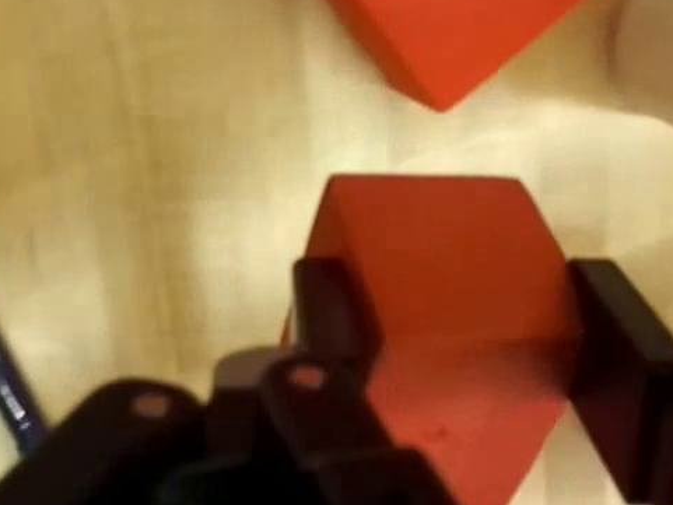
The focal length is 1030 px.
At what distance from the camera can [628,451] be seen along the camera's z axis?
0.474 feet

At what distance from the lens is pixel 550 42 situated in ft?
1.130

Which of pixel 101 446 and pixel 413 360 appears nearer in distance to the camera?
pixel 101 446

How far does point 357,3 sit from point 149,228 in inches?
3.79

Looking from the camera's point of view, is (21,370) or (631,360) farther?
(21,370)

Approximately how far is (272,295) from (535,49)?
12.0 centimetres

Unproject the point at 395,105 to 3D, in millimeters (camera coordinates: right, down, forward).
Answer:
(19, -48, 333)

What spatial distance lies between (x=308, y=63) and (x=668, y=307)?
0.567 ft

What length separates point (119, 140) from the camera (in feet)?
1.007

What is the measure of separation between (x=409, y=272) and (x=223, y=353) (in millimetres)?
192

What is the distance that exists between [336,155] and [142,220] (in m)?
0.066

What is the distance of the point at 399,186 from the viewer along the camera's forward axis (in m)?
0.174

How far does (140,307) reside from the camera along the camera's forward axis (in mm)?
326

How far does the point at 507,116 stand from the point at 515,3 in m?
0.059

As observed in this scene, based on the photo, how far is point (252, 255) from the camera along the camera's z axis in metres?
0.333

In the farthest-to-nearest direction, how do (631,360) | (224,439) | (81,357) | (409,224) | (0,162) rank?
(81,357) → (0,162) → (409,224) → (631,360) → (224,439)

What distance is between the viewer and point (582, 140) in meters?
0.361

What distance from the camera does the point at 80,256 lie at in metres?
0.314

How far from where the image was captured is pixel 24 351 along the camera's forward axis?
31.8 cm

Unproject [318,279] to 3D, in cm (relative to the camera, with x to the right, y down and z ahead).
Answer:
(-0.3, 0.4, 15.7)

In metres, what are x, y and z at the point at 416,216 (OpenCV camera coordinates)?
(0.013, -0.006, 0.168)

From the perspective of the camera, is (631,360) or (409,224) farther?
(409,224)

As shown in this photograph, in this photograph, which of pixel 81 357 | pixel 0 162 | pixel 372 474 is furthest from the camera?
pixel 81 357
